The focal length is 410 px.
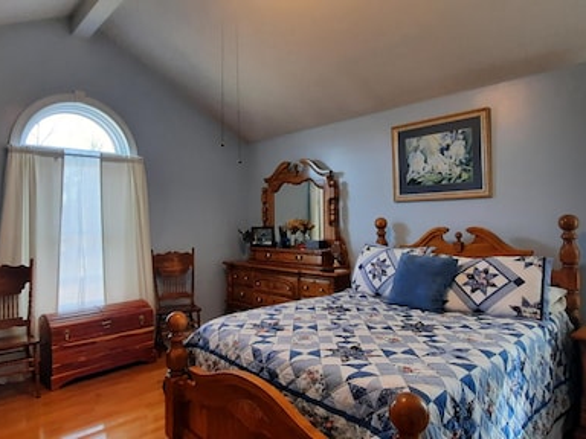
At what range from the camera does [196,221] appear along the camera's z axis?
442cm

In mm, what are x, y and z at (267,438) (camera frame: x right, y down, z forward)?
(-97, 836, 1553)

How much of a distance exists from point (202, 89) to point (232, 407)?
130 inches

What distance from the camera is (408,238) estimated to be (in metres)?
3.41

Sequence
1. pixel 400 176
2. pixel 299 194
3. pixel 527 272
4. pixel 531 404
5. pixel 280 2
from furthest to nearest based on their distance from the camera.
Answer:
pixel 299 194
pixel 400 176
pixel 280 2
pixel 527 272
pixel 531 404

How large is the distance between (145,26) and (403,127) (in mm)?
2396

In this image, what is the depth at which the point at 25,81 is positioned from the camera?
3311mm

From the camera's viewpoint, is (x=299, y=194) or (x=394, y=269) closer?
(x=394, y=269)

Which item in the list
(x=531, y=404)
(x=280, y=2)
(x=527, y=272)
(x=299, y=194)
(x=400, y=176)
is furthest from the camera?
(x=299, y=194)

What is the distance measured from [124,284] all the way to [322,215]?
78.4 inches

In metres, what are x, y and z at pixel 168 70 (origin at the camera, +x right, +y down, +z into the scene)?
(-1.25, -1.49, 4.04)

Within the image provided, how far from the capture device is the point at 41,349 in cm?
320

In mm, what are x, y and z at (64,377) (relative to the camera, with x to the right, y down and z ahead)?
(-1737, 1200, 3061)

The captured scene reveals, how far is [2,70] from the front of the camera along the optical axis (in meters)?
3.19

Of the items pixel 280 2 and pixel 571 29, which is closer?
pixel 571 29

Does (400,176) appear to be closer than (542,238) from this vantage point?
No

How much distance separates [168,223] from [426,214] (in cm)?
254

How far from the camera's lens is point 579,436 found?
7.07ft

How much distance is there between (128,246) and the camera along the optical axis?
3828mm

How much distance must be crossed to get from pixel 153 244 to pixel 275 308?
2.08 m

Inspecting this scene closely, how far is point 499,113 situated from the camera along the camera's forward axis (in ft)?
9.48

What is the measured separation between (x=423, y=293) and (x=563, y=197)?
1108 mm

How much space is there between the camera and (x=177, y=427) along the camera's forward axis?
206cm
